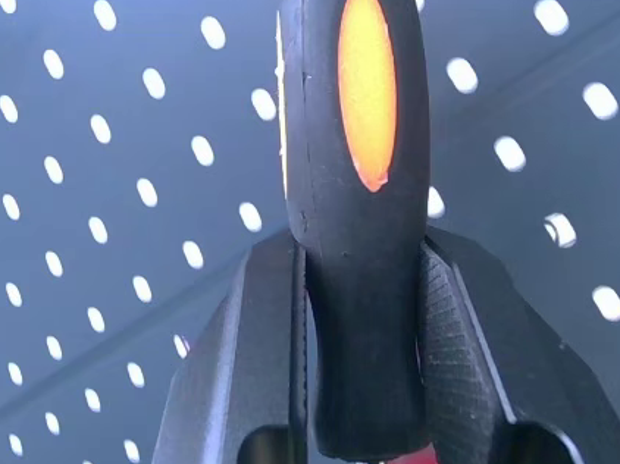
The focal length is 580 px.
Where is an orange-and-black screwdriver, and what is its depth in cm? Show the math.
Pixel: (351, 60)
Edge pixels: (285, 190), (428, 188)
Span in the image = √((428 − 285)² + (190 − 188)²) = 143 px
Physical span ≈ 2.1 cm
Depth = focal length × physical span / span in the image = 580 × 2.1 / 143 = 8.5 cm
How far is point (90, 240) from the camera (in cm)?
18.6
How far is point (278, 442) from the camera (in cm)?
5.8
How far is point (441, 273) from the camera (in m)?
0.077
